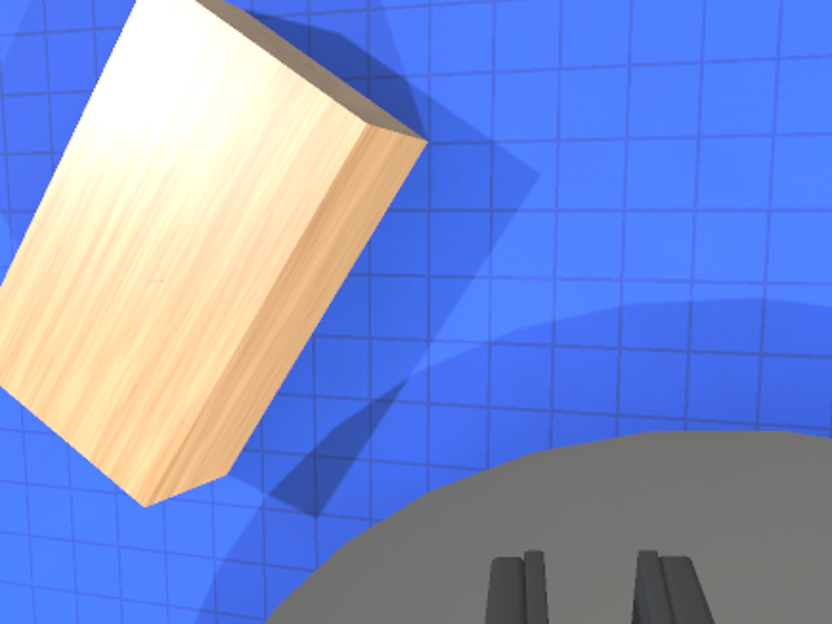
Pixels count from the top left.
**Question:** am i left of the block
True or false?
**Answer:** False.

**Question:** does pixel 442,60 fall within 0.08 meters of gripper tips
True or false?
**Answer:** False.

**Question:** What's the along-axis gap between the gripper tips and the block? Reply in plain English.
**Answer:** The fingertips would draw level with the block after a forward move of 0.095 meters.

